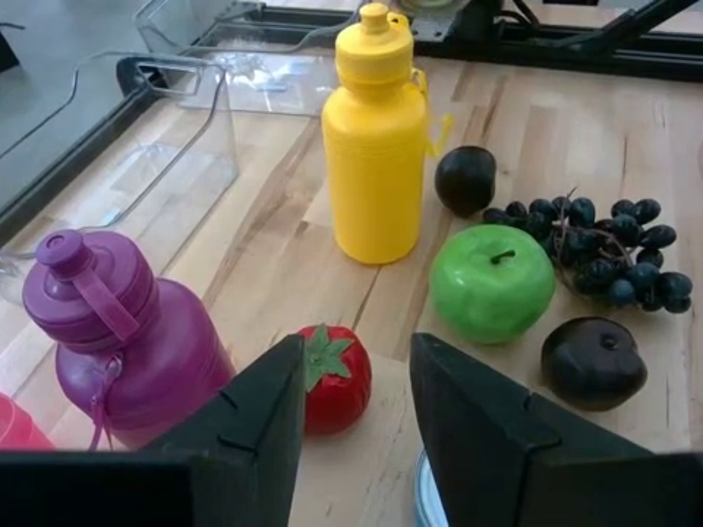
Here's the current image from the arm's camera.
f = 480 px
Query: Interpolating halfway from the purple bottle at (142, 359) toward the yellow bottle at (377, 144), is the new point to the left or right of where you started?
Result: right
Query: If some code reports x(the purple bottle at (142, 359)) > x(the yellow bottle at (377, 144)) for this photo, which way across the image, left or right, does its x-axis run?
Result: left
Query: A graduated filter darkens the photo progressively toward its top edge. Which of the yellow bottle at (377, 144) or the purple bottle at (142, 359) gets darkened more?
Result: the yellow bottle
Query: If the camera were focused on the purple bottle at (142, 359), would switching to the tomato at (334, 352) mean focusing nearer?
Result: no
Query: If they were exactly equal in size, which would fill more of the frame: the purple bottle at (142, 359) or the tomato at (334, 352)?
Result: the purple bottle
